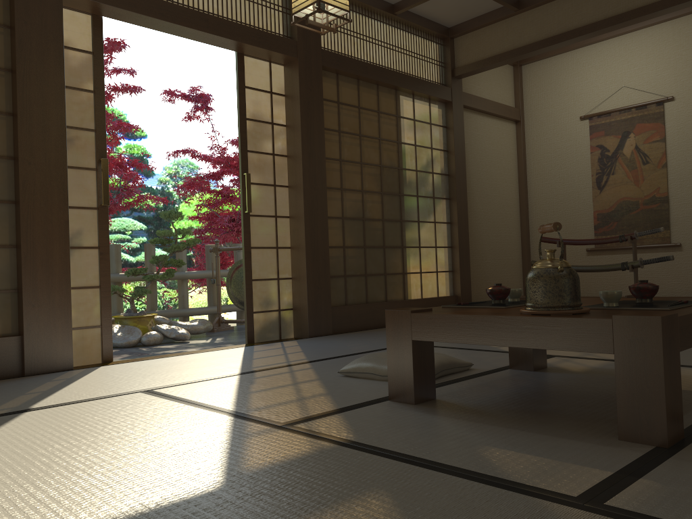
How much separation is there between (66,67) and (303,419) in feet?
9.50

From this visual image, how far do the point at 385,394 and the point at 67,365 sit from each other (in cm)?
205

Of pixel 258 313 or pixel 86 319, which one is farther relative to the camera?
pixel 258 313

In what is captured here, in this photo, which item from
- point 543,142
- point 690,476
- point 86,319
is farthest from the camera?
point 543,142

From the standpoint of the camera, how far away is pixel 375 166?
5471 millimetres

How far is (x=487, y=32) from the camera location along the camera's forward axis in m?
5.95

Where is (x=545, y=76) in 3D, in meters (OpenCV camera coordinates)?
(2.32, -2.13, 6.97)

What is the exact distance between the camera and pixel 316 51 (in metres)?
4.91

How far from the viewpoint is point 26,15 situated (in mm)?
3393

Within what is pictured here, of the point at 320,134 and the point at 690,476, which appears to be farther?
the point at 320,134

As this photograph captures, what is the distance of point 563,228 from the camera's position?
6.83m

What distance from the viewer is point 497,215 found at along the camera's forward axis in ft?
22.3

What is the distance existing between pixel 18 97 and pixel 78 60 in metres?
0.58

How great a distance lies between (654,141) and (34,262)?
573 centimetres

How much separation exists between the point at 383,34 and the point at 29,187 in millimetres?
3544

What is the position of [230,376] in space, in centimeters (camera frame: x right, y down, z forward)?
(-59, 59, 303)

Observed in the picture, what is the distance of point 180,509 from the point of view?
4.28 ft

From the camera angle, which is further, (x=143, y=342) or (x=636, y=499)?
(x=143, y=342)

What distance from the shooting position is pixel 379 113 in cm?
553

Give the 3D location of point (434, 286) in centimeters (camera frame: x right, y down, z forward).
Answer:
(89, 27, 599)

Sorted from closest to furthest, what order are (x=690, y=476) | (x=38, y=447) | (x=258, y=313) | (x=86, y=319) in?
(x=690, y=476) < (x=38, y=447) < (x=86, y=319) < (x=258, y=313)

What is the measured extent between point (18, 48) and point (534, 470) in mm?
3426

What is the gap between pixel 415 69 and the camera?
19.5 feet
